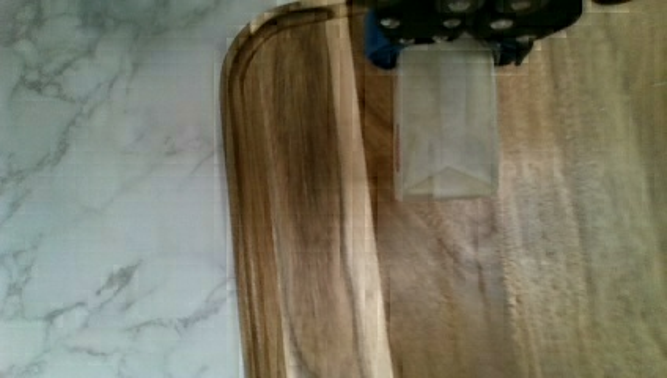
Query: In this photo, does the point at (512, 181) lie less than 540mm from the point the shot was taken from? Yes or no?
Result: Yes
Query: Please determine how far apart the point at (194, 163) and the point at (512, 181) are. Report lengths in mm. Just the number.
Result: 208
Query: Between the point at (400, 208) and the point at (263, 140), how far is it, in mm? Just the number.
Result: 99
